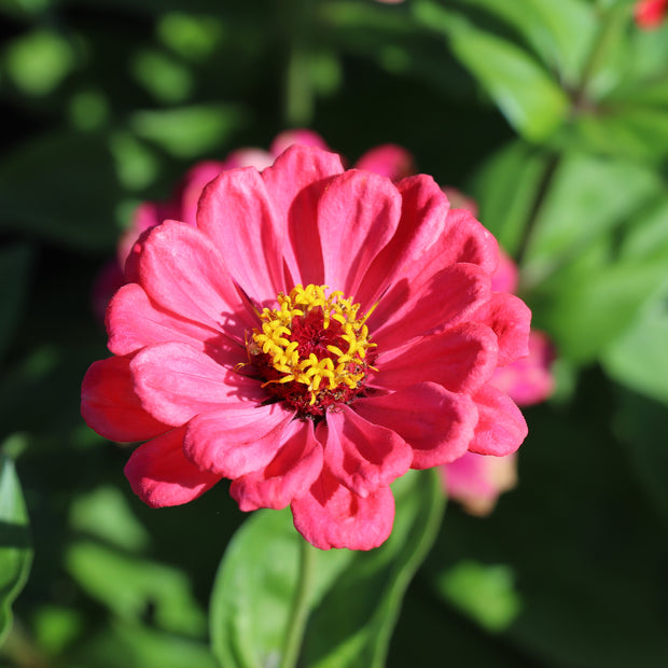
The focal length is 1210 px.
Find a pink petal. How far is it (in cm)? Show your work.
Location: (301, 206)
Opposite edges: (300, 145), (304, 284)
Size in the image = sqrt((304 - 300)**2 + (284 - 145)**2) = 139 px
Physical size ~ 2.2 cm
Distance from the camera = focal length * physical size / size in the image = 1210 * 2.2 / 139 = 19.2 cm
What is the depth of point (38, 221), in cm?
28.9
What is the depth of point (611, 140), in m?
0.244
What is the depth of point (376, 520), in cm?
17.0
